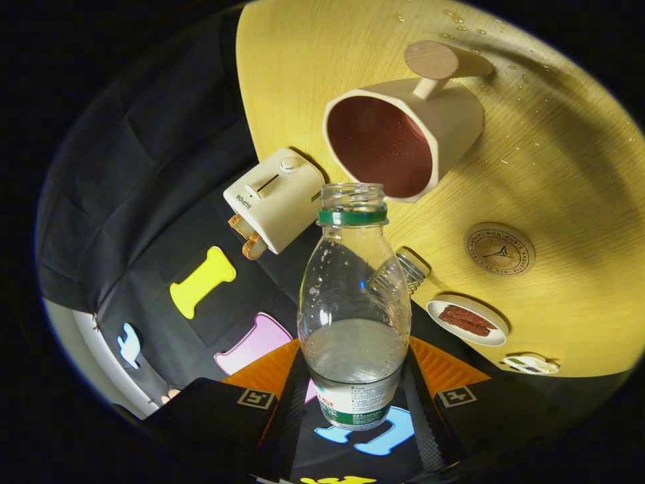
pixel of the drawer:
Drawer not visible
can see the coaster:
Yes
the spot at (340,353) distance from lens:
9.1cm
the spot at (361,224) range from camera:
9.1cm
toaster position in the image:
(272,199)
